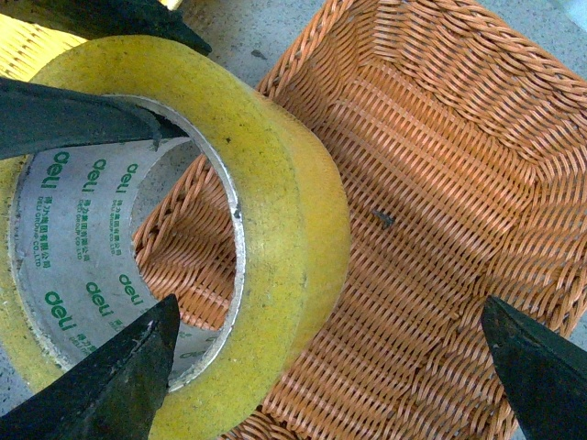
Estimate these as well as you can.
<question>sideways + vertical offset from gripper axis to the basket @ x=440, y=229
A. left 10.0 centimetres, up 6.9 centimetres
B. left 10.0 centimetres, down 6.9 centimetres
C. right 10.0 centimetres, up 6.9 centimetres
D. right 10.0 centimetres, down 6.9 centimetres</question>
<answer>D.</answer>
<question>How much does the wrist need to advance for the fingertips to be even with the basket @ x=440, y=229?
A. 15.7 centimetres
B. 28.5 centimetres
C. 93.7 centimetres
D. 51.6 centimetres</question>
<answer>A.</answer>
